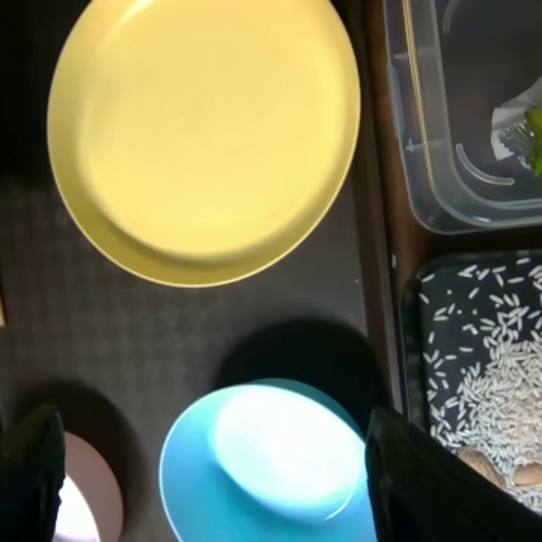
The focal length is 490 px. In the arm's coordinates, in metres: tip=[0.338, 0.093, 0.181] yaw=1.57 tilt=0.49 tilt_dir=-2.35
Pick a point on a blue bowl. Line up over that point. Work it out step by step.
Blue bowl: pixel (262, 458)
Going straight down, the gripper lands at: (332, 304)
Gap right in the image: about -0.038 m
Gap up in the image: about -0.097 m
Image right, in the arm's axes = (cos(yaw), sin(yaw)) = (cos(1.57), sin(1.57)) = (0.001, 1.000)
Image up, in the arm's axes = (-sin(yaw), cos(yaw)) = (-1.000, 0.001)
Move = gap right * image right + gap up * image up = -0.038 * (0.001, 1.000) + (-0.097) * (-1.000, 0.001) = (0.097, -0.038) m
New position = tip + move = (0.338, 0.093) + (0.097, -0.038) = (0.435, 0.055) m
Distance to move = sqrt(0.097^2 + (-0.038)^2) = 0.104 m
Lined up already (within 0.02 m)? 0.104 >= 0.02, so no
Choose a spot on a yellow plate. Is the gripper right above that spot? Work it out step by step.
Yellow plate: pixel (205, 113)
Going straight down, the gripper lands at: (332, 304)
Gap right in the image: about -0.074 m
Gap up in the image: about 0.107 m
Image right, in the arm's axes = (cos(yaw), sin(yaw)) = (cos(1.57), sin(1.57)) = (0.001, 1.000)
Image up, in the arm's axes = (-sin(yaw), cos(yaw)) = (-1.000, 0.001)
Move = gap right * image right + gap up * image up = -0.074 * (0.001, 1.000) + 0.107 * (-1.000, 0.001) = (-0.107, -0.074) m
New position = tip + move = (0.338, 0.093) + (-0.107, -0.074) = (0.231, 0.019) m
Distance to move = sqrt((-0.107)^2 + (-0.074)^2) = 0.130 m
Lined up (within 0.02 m)? 0.130 >= 0.02, so no
